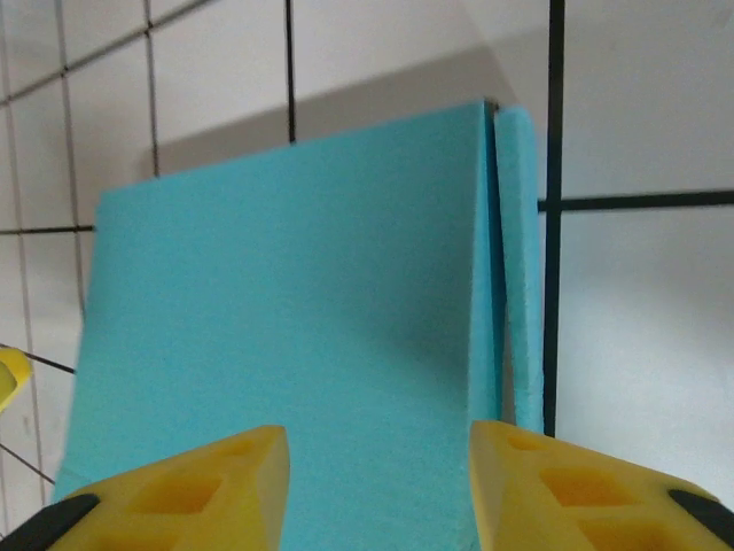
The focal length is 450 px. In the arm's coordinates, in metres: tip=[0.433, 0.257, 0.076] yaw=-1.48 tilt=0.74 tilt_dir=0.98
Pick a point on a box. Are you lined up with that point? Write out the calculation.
Box: at (287, 310)
Where the gripper would land if lowered vertically: (429, 417)
Error right in the image ≈ -0.051 m
Error up in the image ≈ 0.025 m
Image right, in the arm's axes = (cos(yaw), sin(yaw)) = (cos(-1.48), sin(-1.48)) = (0.091, -0.996)
Image up, in the arm's axes = (-sin(yaw), cos(yaw)) = (0.996, 0.091)
Move = error right · image right + error up · image up = -0.051 · (0.091, -0.996) + 0.025 · (0.996, 0.091) = (0.020, 0.053) m
New position = tip + move = (0.433, 0.257) + (0.020, 0.053) = (0.453, 0.310) m
Distance to move = √(0.020² + 0.053²) = 0.057 m
Lined up (within 0.02 m)? 0.057 ≥ 0.02, so no
